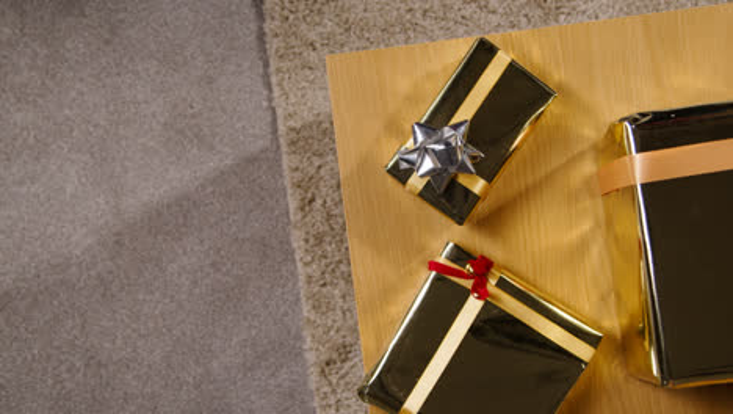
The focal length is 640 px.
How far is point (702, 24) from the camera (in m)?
0.71
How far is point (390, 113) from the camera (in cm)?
73.3
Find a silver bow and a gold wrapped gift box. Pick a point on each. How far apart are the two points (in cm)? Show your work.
Silver bow: pixel (439, 152), depth ≈ 64.1 cm
Gold wrapped gift box: pixel (487, 127), depth ≈ 66.7 cm
Difference across the image ≈ 6.0 cm
Depth difference = 66.7 − 64.1 = 2.6 cm
Distance = √(difference across the image² + depth difference²) = √(6.0² + 2.6²) = 6.5 cm
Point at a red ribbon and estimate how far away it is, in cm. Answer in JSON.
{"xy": [469, 273], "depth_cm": 68.1}
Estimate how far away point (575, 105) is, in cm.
72.2
